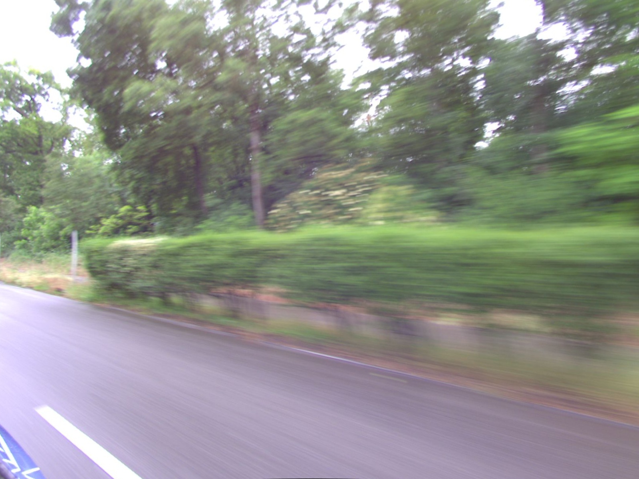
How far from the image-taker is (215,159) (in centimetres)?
2760

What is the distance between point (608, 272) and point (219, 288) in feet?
20.0

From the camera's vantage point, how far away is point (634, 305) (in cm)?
373

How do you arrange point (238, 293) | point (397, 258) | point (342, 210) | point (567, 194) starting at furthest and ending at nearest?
point (342, 210)
point (567, 194)
point (238, 293)
point (397, 258)

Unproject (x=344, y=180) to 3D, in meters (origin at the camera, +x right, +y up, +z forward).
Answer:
(0.87, 2.01, 13.95)

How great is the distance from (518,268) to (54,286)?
1593 cm

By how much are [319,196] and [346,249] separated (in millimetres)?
8854

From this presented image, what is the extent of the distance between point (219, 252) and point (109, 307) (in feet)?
17.1

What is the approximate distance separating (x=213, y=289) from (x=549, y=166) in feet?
36.6

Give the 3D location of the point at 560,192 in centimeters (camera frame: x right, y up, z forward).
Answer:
(598, 114, 995)

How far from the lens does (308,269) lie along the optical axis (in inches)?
230

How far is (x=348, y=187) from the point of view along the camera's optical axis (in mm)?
14137

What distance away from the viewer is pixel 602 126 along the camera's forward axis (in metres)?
8.21

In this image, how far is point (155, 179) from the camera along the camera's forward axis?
19.4 m

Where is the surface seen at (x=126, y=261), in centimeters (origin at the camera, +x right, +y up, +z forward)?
(-478, -52, 984)

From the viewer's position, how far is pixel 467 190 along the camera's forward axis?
1348 cm

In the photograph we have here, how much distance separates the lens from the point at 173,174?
2500 cm

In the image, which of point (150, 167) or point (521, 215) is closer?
point (521, 215)

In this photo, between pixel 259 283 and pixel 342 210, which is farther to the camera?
pixel 342 210

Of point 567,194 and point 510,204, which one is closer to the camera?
point 567,194

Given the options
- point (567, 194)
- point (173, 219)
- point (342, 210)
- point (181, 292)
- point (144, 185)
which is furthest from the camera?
point (173, 219)

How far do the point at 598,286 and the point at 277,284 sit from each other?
4187 mm

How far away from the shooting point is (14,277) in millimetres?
17283
